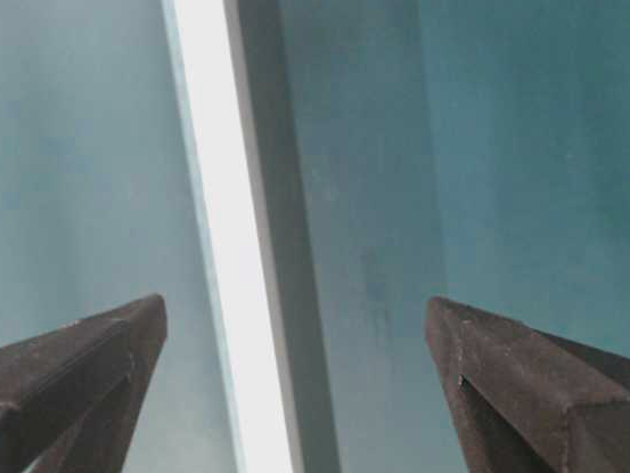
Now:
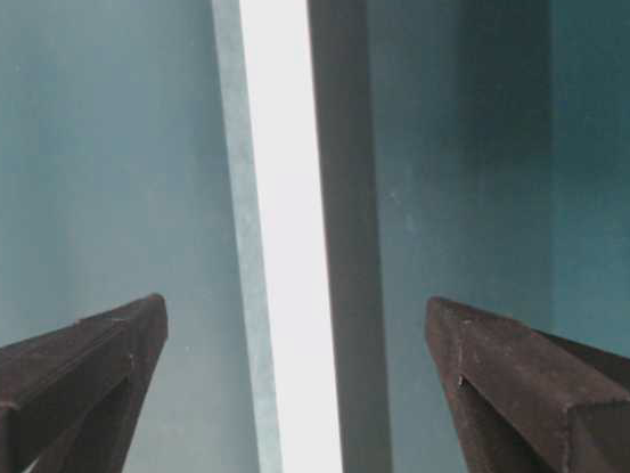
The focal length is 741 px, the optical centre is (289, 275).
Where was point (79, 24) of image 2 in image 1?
[68, 57]
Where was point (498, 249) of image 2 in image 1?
[397, 210]
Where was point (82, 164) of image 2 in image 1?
[75, 162]
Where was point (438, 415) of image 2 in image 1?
[362, 345]
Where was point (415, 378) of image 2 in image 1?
[342, 317]
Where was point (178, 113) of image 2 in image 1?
[145, 119]
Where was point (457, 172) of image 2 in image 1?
[360, 153]
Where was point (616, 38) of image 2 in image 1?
[470, 44]
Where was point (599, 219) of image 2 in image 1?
[472, 182]
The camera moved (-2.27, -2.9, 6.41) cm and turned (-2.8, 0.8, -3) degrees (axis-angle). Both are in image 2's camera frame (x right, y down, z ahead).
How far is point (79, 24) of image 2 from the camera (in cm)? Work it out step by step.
In image 1: (68, 57)
Lens distortion: small
Without the rotation = (68, 57) rotated by (2.8, -0.8, 3) degrees = (66, 4)
Disparity in y = 4 − 24 = -20 px
Pixels from centre = 4 − 275 = -271 px
Depth = (focal length × move down − pixels from centre × move ahead) / disparity = (741 × (-2.9) − (-271) × 6.41) / (-20) = (-2148.9 − (-1737.11)) / (-20) = -411.79 / (-20) = 20.6 cm
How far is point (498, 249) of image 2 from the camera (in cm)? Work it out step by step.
In image 1: (397, 210)
Lens distortion: small
Without the rotation = (397, 210) rotated by (2.8, -0.8, 3) degrees = (391, 179)
Disparity in x = 391 − 498 = -107 px
Pixels from centre = 391 − 289 = 102 px
Depth = (focal length × move right − pixels from centre × move ahead) / disparity = (741 × (-2.27) − 102 × 6.41) / (-107) = (-1682.07 − 653.82) / (-107) = -2335.89 / (-107) = 21.8 cm
